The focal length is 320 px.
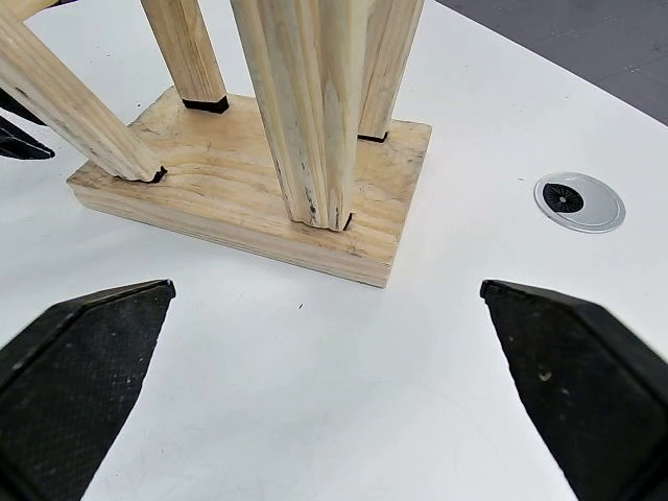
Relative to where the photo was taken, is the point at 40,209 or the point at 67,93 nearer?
the point at 67,93

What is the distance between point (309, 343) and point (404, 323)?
56 millimetres

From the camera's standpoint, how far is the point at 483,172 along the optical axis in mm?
244

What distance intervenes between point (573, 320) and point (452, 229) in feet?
0.541

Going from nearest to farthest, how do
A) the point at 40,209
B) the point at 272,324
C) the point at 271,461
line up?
the point at 271,461 < the point at 272,324 < the point at 40,209

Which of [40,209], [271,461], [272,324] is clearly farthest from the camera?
[40,209]

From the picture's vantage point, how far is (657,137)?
253mm

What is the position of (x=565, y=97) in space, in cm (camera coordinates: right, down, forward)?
(21.4, -15.9, 28.8)

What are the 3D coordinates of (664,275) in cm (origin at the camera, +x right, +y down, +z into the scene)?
(20.3, 0.2, 19.0)

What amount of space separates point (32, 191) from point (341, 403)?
299 millimetres

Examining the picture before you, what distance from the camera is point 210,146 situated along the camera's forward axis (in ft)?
0.777

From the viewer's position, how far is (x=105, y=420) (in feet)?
0.220

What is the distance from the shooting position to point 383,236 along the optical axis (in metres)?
0.186

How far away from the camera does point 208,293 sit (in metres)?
0.199

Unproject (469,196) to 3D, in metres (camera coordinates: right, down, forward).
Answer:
(0.102, -0.055, 0.232)

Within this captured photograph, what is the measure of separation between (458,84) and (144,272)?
1.064ft

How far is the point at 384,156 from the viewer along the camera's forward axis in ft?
0.727

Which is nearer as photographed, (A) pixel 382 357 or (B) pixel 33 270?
(A) pixel 382 357

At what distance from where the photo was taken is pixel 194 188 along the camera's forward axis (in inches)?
8.43

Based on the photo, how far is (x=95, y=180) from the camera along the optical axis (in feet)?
0.733

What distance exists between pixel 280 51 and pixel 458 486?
18.8cm

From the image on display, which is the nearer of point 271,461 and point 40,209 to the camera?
point 271,461

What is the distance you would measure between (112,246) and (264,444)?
17.2cm
